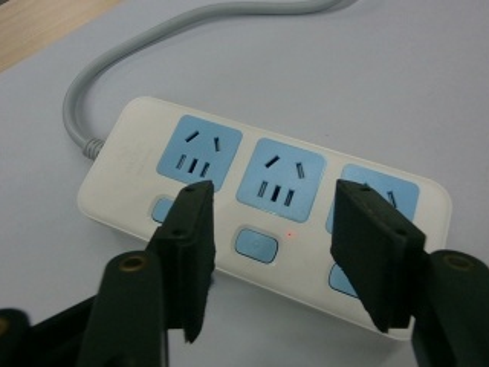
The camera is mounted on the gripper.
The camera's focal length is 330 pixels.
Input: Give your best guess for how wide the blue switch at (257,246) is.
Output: 1.1 cm
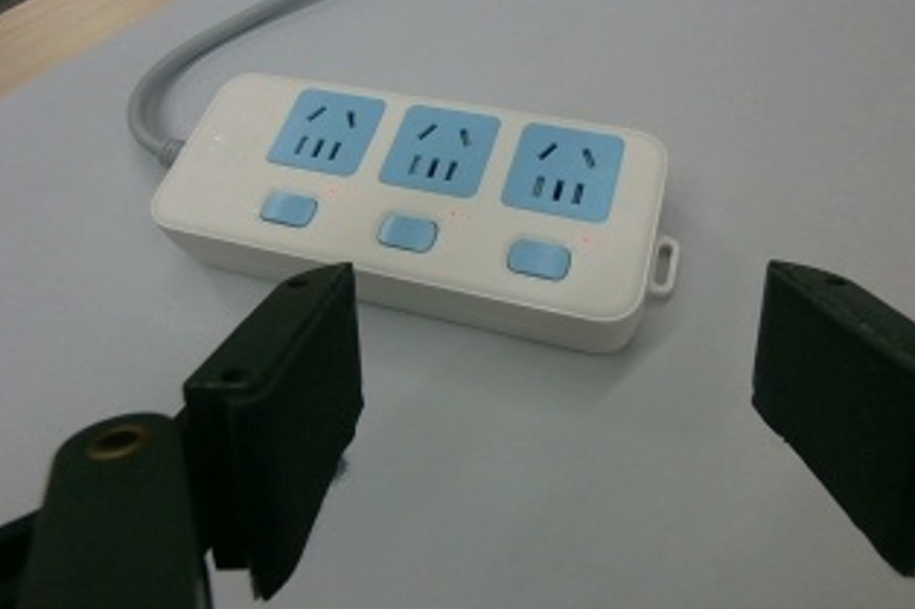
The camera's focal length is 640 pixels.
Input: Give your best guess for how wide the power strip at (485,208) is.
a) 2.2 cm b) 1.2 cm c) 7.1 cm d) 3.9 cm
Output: c) 7.1 cm
